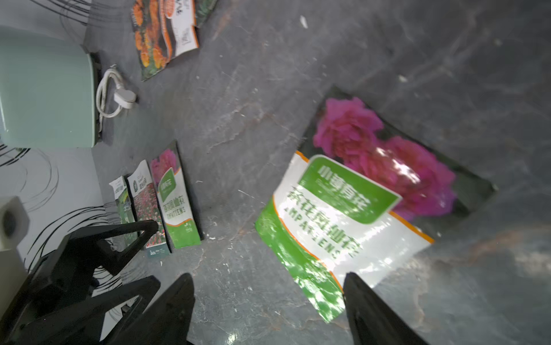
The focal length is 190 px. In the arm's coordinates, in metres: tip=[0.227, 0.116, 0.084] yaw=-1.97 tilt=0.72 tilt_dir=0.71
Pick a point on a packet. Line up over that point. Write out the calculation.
Packet: at (343, 209)
Spot straight below the gripper: (329, 227)
Offset right in the image ~ 0.010 m
Offset up in the image ~ 0.016 m
Image right, in the arm's axes = (cos(yaw), sin(yaw)) = (cos(-1.97), sin(-1.97)) = (-0.389, -0.921)
Image up, in the arm's axes = (-sin(yaw), cos(yaw)) = (0.921, -0.389)
Move = offset right * image right + offset up * image up = 0.010 * (-0.389, -0.921) + 0.016 * (0.921, -0.389) = (0.011, -0.015) m
Target = tip + move = (0.227, 0.116) + (0.011, -0.015) = (0.238, 0.101) m
Length of the move = sqrt(0.011**2 + (-0.015)**2) = 0.019 m
Lined up before moving (within 0.02 m)? 0.019 < 0.02, so yes
